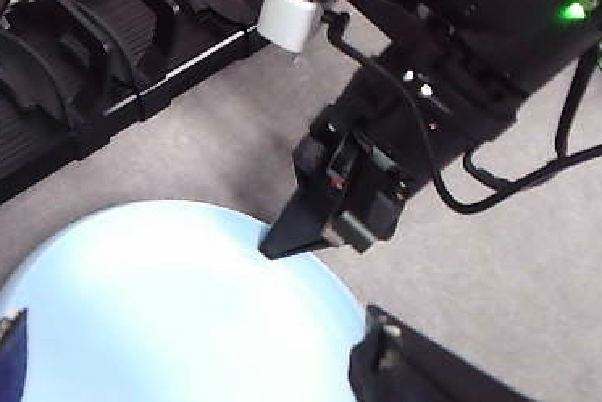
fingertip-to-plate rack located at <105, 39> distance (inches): 11.2
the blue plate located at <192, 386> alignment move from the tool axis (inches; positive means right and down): [-0.1, 6.0]
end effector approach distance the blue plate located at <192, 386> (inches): 7.6
